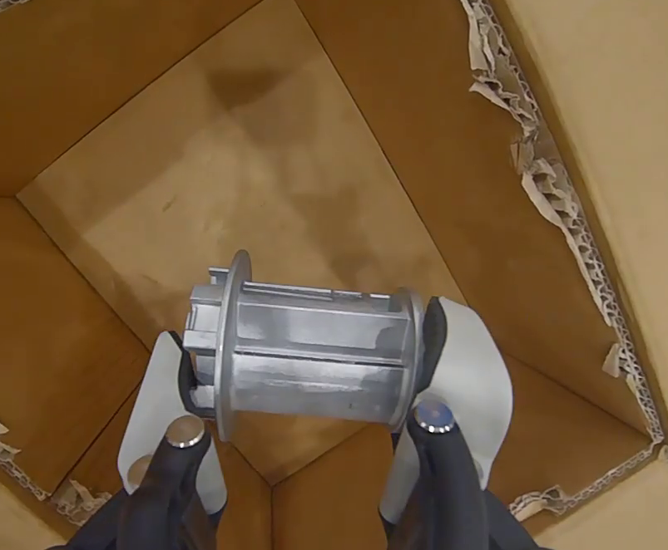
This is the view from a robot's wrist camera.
Is the grey flanged spool at x=320, y=348 more than 20 cm from where the picture was taken? Answer: no
Which is farther away in this picture, the point at x=353, y=15 or the point at x=189, y=201? Answer: the point at x=189, y=201
So is the point at x=591, y=36 further from the camera than 20 cm, would you say? Answer: no
